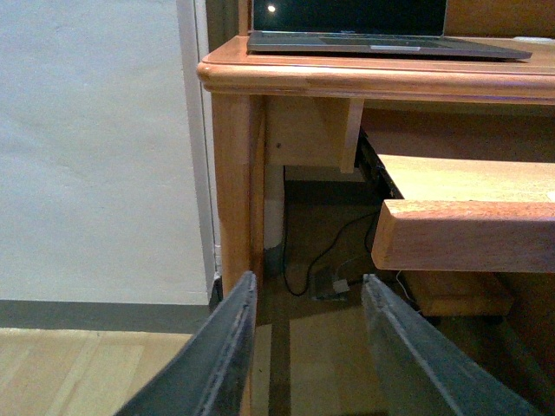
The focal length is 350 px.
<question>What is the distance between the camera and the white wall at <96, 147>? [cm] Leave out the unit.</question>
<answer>65.9</answer>
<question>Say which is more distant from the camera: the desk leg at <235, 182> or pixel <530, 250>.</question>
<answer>desk leg at <235, 182></answer>
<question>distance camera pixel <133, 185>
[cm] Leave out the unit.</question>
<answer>70.2</answer>
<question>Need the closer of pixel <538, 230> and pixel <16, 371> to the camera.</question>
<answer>pixel <538, 230></answer>
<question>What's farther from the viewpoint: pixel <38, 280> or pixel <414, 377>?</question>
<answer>pixel <38, 280></answer>
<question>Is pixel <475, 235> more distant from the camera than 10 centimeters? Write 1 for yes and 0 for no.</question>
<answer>1</answer>
